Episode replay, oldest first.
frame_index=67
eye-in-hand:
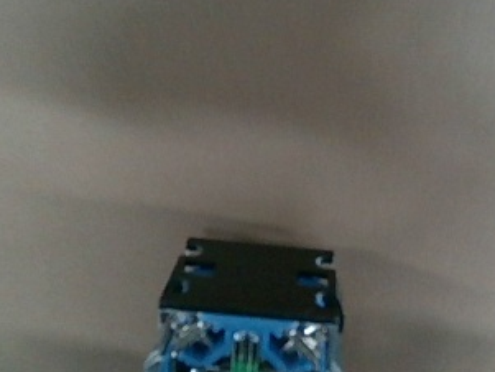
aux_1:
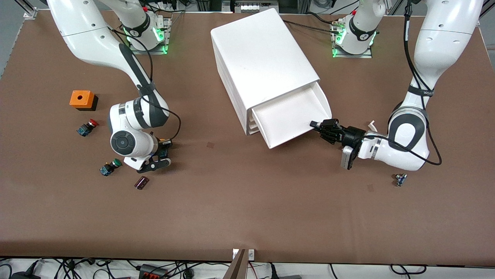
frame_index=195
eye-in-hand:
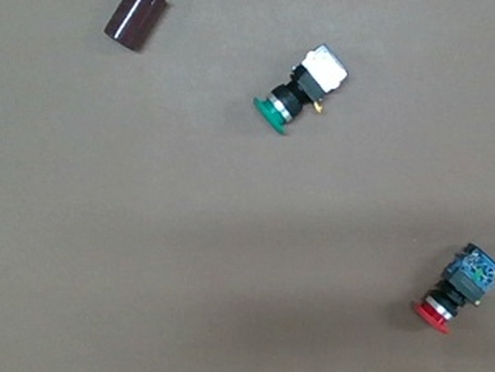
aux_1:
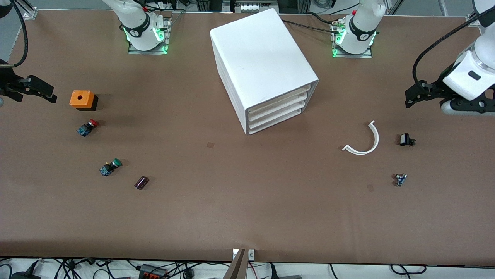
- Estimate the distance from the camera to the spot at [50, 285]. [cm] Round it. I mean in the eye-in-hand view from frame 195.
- approx. 60 centimeters
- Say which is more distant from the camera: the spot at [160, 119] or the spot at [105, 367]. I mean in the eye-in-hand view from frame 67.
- the spot at [105, 367]
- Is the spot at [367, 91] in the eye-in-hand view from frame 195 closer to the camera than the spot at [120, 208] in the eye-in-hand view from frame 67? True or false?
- false
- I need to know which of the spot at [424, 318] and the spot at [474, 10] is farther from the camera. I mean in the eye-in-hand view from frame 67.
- the spot at [424, 318]
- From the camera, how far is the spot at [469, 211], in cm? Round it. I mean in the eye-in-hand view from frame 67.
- approx. 13 centimeters
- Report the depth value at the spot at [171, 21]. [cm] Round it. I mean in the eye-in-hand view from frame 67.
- approx. 13 centimeters
